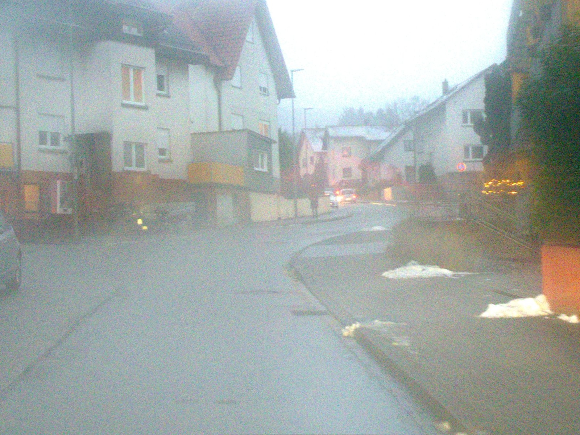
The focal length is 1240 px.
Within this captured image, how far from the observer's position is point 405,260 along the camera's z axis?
84.4 feet

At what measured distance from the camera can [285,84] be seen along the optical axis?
73973 mm

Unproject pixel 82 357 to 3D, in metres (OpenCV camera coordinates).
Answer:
(-1.97, 1.32, 11.81)

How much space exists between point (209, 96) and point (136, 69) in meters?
16.3

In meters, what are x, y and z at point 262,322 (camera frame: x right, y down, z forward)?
(-0.34, 1.30, 15.50)

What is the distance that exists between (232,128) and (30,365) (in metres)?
55.9

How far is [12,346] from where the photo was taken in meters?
12.8

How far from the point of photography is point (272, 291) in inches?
793

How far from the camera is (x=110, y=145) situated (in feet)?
162

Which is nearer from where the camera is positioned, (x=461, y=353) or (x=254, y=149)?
(x=461, y=353)

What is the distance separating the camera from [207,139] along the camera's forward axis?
6026 centimetres

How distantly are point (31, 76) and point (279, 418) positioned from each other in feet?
131

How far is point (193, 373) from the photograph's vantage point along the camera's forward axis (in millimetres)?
11042

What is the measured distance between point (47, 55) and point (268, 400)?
39.8m

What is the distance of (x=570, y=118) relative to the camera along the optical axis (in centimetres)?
1262

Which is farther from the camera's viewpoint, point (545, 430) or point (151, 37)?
point (151, 37)

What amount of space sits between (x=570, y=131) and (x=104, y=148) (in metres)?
38.0

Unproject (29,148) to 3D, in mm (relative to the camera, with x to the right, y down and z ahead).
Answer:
(-9736, -2582, 46498)

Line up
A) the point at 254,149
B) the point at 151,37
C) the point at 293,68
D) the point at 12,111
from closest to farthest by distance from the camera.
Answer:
the point at 12,111 → the point at 151,37 → the point at 254,149 → the point at 293,68

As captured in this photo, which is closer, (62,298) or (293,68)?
(62,298)

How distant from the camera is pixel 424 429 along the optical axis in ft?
26.8

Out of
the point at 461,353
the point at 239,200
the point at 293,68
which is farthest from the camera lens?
the point at 293,68

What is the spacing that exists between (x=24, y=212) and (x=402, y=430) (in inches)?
1554
